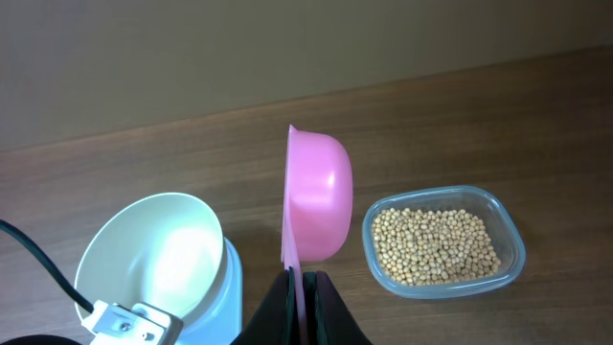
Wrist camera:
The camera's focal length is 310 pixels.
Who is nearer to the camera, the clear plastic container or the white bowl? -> clear plastic container
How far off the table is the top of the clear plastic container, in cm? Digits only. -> 7.5
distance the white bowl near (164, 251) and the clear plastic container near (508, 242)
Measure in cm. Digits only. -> 41.3
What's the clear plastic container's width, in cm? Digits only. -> 16.2
